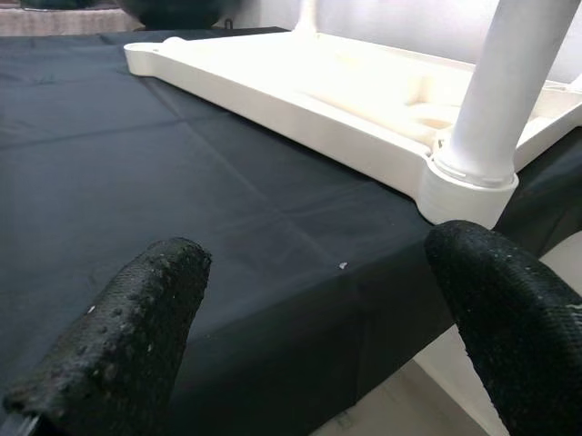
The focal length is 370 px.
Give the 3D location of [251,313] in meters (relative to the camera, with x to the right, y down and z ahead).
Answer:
(-0.021, 0.049, 0.175)

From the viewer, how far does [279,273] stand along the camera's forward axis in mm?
196

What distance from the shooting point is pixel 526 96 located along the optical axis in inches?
8.02

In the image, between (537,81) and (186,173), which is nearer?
(537,81)

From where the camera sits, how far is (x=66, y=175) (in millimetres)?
266

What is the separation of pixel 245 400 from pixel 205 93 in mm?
361

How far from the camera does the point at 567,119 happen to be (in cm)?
34.9

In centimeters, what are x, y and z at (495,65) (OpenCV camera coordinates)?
(10.9, -7.9, 20.1)

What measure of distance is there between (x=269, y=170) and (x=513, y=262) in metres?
0.237

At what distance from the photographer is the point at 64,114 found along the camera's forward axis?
37.1 centimetres

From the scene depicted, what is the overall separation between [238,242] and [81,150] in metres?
0.184

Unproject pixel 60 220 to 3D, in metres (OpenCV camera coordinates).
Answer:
(-0.142, 0.006, 0.219)

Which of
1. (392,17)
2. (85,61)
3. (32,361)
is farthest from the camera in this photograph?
(392,17)

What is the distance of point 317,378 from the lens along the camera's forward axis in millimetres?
192

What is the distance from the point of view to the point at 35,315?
0.161 m

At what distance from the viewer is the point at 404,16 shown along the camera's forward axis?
2.181 ft

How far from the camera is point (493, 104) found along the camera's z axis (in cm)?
20.9

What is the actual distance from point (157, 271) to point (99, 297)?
0.012m

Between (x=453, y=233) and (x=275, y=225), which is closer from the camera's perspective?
(x=453, y=233)

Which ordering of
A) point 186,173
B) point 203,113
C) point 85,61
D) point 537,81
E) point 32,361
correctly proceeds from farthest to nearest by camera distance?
point 85,61 → point 203,113 → point 186,173 → point 537,81 → point 32,361

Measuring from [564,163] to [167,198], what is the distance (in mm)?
338

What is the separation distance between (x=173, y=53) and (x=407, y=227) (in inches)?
16.38

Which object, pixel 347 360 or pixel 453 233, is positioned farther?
pixel 347 360
